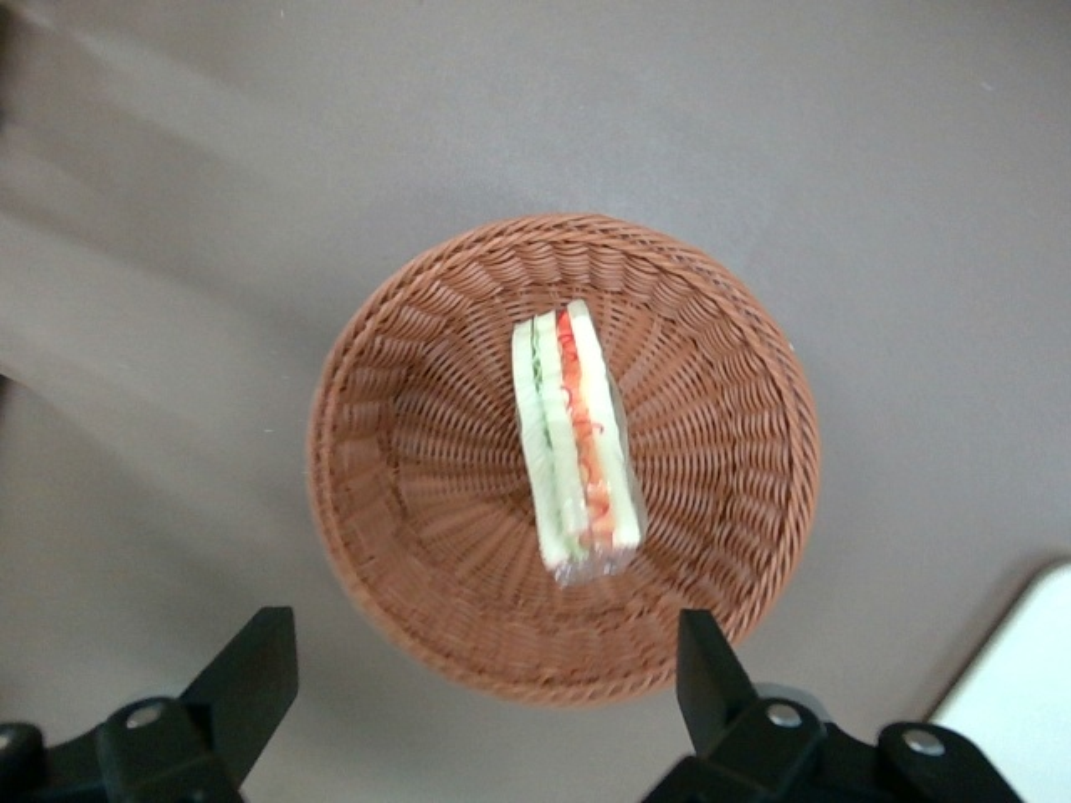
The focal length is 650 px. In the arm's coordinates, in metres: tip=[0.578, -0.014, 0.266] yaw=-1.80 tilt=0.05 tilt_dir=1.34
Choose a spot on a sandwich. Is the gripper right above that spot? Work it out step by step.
Sandwich: at (574, 442)
Where the gripper would land: (529, 460)
Offset right in the picture ≈ 0.022 m
Offset up in the picture ≈ 0.009 m
Picture right, in the arm's axes = (cos(yaw), sin(yaw)) = (cos(-1.80), sin(-1.80)) = (-0.227, -0.974)
Picture up, in the arm's axes = (-sin(yaw), cos(yaw)) = (0.974, -0.227)
Move = offset right * picture right + offset up * picture up = 0.022 * (-0.227, -0.974) + 0.009 * (0.974, -0.227) = (0.004, -0.023) m
Goal = tip + move = (0.578, -0.014) + (0.004, -0.023) = (0.582, -0.037) m
Length of the move = sqrt(0.004^2 + (-0.023)^2) = 0.023 m
Lined up (within 0.02 m)? 0.023 >= 0.02, so no
